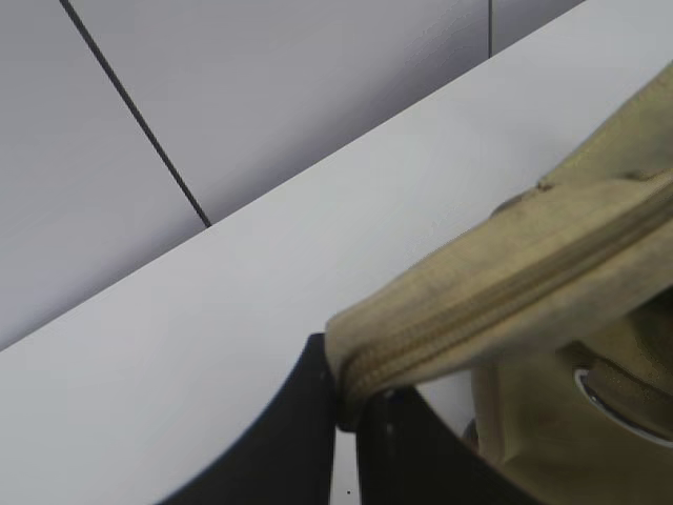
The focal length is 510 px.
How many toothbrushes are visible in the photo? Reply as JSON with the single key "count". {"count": 0}
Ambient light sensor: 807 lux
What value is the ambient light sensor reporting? 807 lux
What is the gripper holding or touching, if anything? Tan fabric
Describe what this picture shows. Dark gripper fingers hold a piece of tan fabric above a plain white surface, with a grey panelled area behind it.
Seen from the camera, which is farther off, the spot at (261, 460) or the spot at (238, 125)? The spot at (238, 125)
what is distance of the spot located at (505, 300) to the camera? 0.099 m
